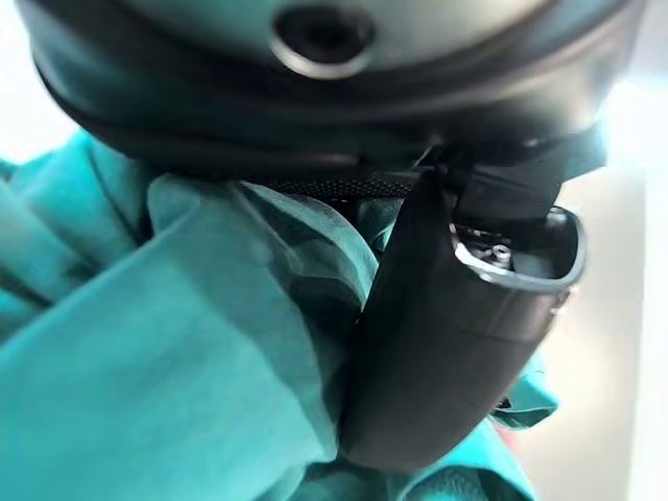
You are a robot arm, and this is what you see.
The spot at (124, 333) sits 70 millimetres from the camera.
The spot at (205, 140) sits 64 millimetres from the camera.
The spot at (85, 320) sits 69 millimetres from the camera.
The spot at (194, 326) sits 71 millimetres from the camera.
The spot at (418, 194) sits 65 millimetres from the camera.
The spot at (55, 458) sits 63 millimetres from the camera.
